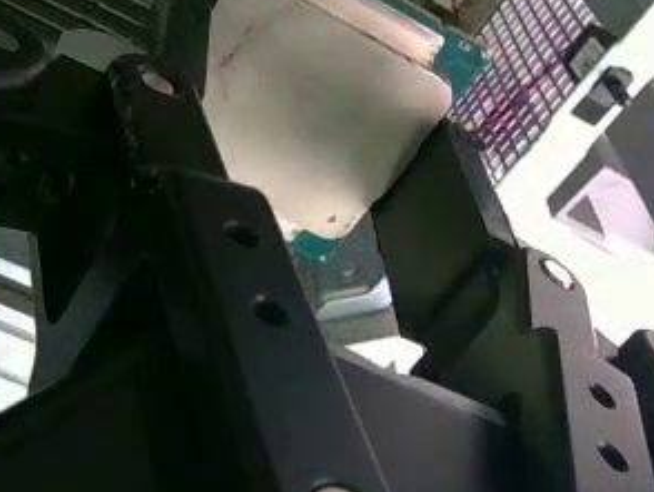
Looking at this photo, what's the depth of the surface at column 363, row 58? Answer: 14.4 cm
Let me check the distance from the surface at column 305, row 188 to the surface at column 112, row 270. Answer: 6.7 cm
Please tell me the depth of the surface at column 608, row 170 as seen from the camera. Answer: 43.0 cm
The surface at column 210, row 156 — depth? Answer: 10.2 cm
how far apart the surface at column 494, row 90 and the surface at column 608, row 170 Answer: 11.9 cm
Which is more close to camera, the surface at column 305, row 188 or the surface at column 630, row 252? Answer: the surface at column 305, row 188
